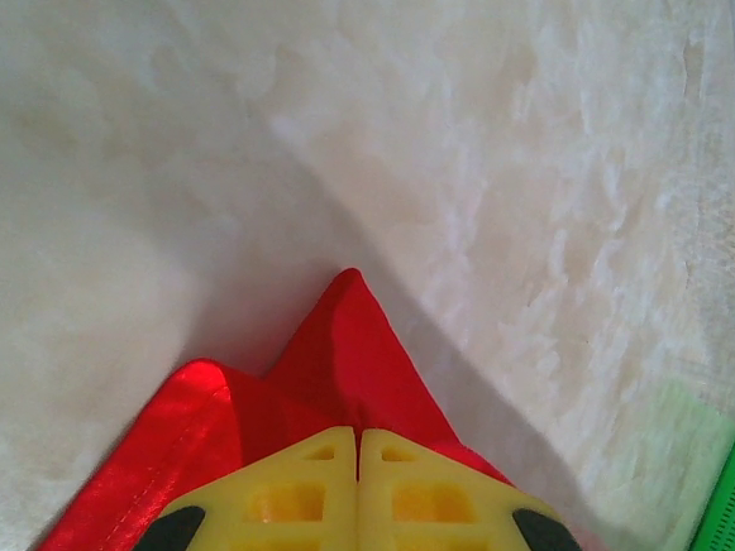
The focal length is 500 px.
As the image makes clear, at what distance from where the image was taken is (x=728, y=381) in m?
0.56

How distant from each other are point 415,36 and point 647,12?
0.16m

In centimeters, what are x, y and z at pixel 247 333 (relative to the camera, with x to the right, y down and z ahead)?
(-3.4, 1.6, 14.0)

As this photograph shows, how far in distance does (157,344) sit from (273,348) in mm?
35

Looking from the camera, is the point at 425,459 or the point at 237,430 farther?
the point at 237,430

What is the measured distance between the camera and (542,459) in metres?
0.29

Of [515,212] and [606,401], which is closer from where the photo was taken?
[515,212]

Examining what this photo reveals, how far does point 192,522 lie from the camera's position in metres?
0.06

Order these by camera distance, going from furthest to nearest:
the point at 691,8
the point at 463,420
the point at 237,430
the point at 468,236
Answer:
1. the point at 691,8
2. the point at 463,420
3. the point at 468,236
4. the point at 237,430

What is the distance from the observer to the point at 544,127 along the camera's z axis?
21.2cm

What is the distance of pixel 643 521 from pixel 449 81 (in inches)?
18.59

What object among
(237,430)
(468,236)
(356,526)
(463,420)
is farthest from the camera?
(463,420)

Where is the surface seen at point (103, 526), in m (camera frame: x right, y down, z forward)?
(-0.066, 0.063, 0.122)

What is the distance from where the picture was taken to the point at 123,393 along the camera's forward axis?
0.397ft

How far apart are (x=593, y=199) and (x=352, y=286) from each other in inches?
6.36

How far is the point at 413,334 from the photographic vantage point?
0.19m

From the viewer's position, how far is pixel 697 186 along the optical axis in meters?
0.35

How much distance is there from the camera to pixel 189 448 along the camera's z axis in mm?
132

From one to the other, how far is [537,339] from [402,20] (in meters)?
0.17

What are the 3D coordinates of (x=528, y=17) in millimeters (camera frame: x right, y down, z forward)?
(61, -98, 189)

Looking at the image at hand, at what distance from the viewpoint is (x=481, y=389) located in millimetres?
227

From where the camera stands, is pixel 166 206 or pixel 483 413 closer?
pixel 166 206

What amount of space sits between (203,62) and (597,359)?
0.918 ft
